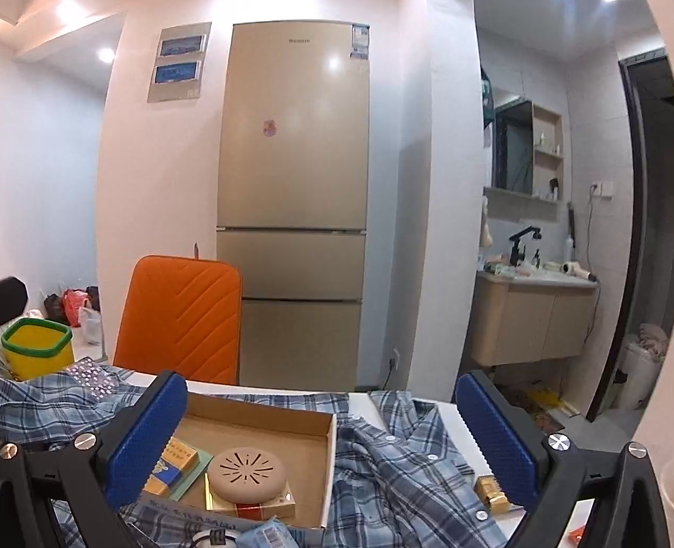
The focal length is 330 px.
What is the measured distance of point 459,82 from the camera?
1.094 m

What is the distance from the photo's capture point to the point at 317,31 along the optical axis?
948 millimetres

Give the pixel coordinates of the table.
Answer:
(451,422)

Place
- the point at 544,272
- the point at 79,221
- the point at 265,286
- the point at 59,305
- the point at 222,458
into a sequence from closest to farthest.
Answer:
the point at 222,458 < the point at 265,286 < the point at 544,272 < the point at 59,305 < the point at 79,221

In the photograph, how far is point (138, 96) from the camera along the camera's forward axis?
135.1 centimetres

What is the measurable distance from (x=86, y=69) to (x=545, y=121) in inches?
146.49

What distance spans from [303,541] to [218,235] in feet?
3.268

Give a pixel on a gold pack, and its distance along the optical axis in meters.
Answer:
(270, 505), 0.247 meters

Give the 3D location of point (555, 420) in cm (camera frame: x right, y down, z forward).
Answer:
(128.3, 83.9, 143.1)

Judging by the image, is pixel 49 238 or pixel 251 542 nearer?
pixel 251 542

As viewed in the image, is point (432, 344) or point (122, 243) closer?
point (432, 344)

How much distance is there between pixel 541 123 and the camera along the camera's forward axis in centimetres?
154.3

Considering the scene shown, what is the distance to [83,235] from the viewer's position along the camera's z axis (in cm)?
260.9

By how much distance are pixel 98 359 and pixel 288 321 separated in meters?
1.633

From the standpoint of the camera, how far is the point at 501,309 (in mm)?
1265

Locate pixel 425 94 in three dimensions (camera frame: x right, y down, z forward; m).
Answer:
(0.375, -0.748, 1.167)

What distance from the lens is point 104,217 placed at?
57.38 inches

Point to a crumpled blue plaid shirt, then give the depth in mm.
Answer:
(392, 492), 279 mm

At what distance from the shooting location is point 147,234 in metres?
1.507

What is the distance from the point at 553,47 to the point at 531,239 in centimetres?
134.8
